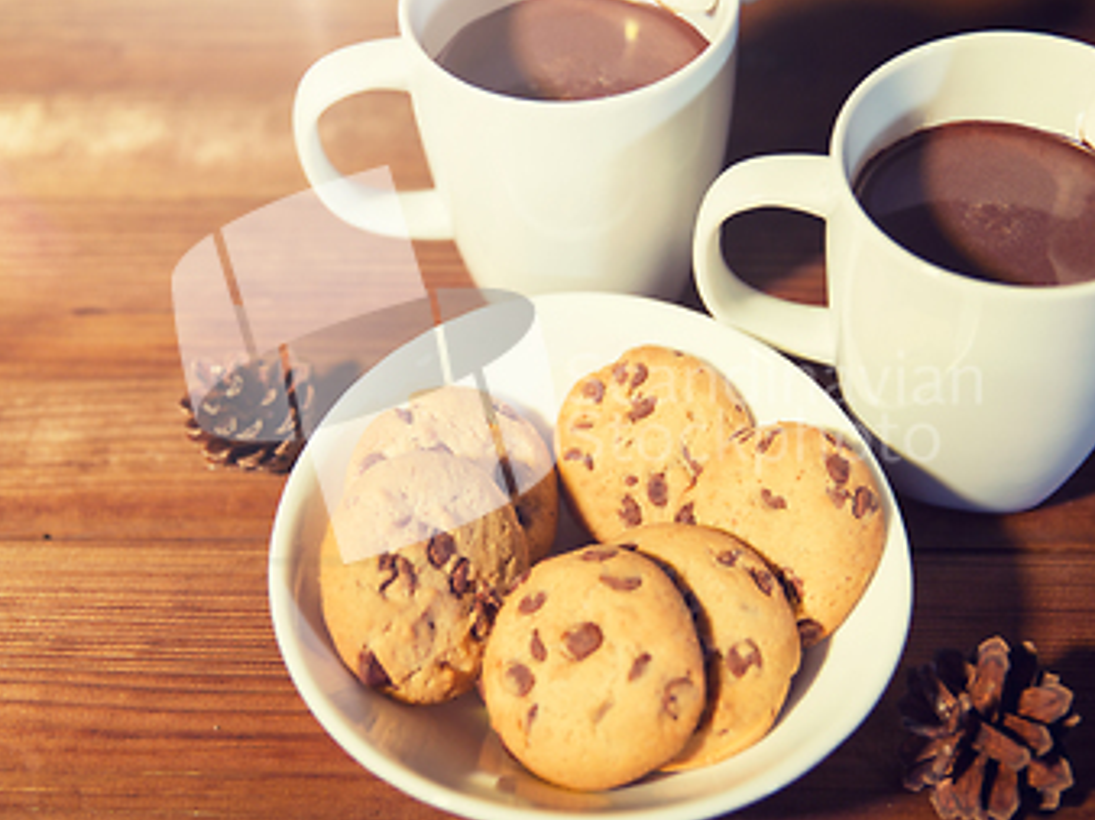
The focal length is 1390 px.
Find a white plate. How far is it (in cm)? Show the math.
Position in the image: (458, 730)
Opposite edges: (276, 536), (899, 640)
Size in the image = √((899 − 276)² + (640 − 536)²) = 632 px
Actual size ≈ 14.2 cm
Distance = focal length × actual size ÷ size in the image = 1390 × 14.2 ÷ 632 = 31.2 cm
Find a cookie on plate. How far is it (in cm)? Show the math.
Position in the image: (419, 575)
Opposite edges: (396, 698), (442, 452)
Size in the image = √((442 − 396)² + (698 − 452)²) = 250 px
Actual size ≈ 5.7 cm
Distance = focal length × actual size ÷ size in the image = 1390 × 5.7 ÷ 250 = 31.7 cm
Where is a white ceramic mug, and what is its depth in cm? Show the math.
Position in the image: (954, 332)
Opposite edges: (882, 66), (1038, 500)
Size in the image = √((1038 − 882)² + (500 − 66)²) = 461 px
Actual size ≈ 11.1 cm
Distance = focal length × actual size ÷ size in the image = 1390 × 11.1 ÷ 461 = 33.5 cm
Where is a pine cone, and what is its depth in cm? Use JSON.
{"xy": [986, 734], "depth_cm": 32.5}
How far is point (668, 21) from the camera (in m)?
0.389
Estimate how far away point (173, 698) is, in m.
0.356
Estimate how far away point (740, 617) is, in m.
0.305
